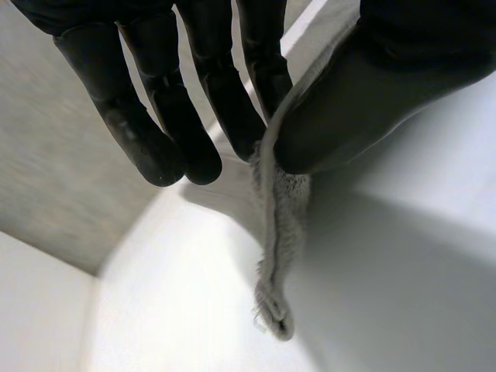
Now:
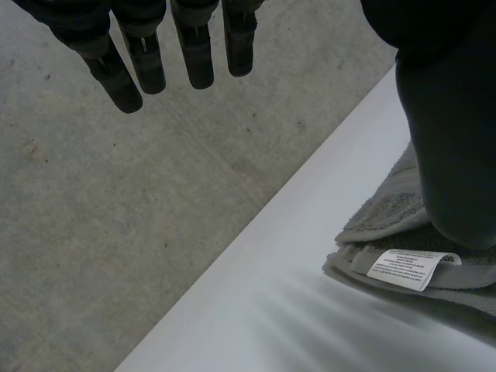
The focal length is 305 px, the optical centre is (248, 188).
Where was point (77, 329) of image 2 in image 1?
[88, 192]
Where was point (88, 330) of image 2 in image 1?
[100, 193]
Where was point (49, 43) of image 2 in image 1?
out of view
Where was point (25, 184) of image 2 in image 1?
out of view
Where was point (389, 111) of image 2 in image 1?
out of view
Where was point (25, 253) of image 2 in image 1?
[14, 115]
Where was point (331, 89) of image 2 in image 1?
out of view
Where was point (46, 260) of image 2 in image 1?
[40, 123]
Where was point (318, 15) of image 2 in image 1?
out of view
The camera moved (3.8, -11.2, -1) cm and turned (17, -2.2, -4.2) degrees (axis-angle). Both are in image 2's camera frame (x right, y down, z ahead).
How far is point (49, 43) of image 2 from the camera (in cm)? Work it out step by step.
In image 1: out of view, so can't triangulate
Depth by eye ≈ 57.3 cm
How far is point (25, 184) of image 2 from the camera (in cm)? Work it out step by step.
In image 1: out of view, so can't triangulate
Depth by eye ≈ 55.3 cm
